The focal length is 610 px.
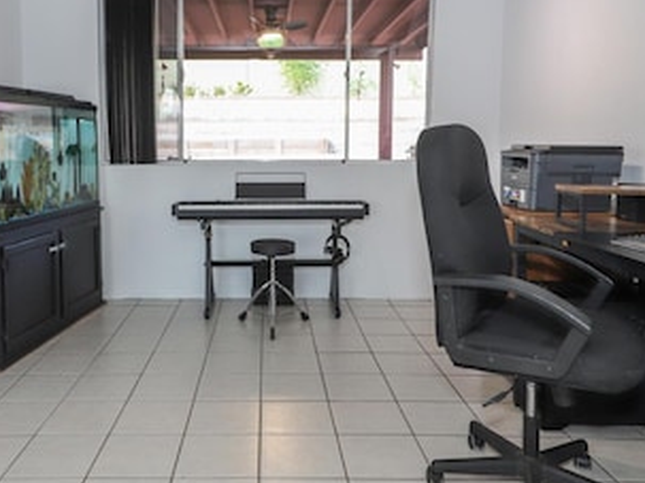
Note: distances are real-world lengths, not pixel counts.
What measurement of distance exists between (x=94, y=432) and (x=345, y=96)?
10.3 feet

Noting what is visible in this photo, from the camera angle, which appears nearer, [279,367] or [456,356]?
[456,356]

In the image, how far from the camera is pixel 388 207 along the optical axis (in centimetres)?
475

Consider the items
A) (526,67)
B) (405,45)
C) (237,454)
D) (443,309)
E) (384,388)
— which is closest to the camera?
(443,309)

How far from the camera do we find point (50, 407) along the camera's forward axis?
107 inches

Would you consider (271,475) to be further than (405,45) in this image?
No

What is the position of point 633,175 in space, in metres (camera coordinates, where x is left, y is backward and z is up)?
(-1.43, -3.05, 0.32)

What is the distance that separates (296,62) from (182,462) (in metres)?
3.98

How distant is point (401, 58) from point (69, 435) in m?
3.88

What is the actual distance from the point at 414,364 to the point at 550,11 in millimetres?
2307

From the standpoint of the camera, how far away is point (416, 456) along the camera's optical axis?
2461 mm

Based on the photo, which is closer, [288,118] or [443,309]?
[443,309]

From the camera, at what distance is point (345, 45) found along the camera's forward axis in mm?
4622

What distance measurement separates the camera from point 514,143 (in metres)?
4.49

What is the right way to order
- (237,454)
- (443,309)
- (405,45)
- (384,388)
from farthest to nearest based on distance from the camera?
(405,45) → (384,388) → (237,454) → (443,309)

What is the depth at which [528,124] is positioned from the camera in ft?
13.9

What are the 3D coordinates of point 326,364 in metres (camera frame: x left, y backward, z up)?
(0.00, -3.39, -0.66)

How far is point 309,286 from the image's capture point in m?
4.78

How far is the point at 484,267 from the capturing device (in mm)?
2227

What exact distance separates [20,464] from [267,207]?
7.73 ft

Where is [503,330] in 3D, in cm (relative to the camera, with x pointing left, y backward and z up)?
(-55, -204, -27)

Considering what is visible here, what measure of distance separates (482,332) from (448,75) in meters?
3.09

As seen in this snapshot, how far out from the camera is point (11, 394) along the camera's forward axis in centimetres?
283
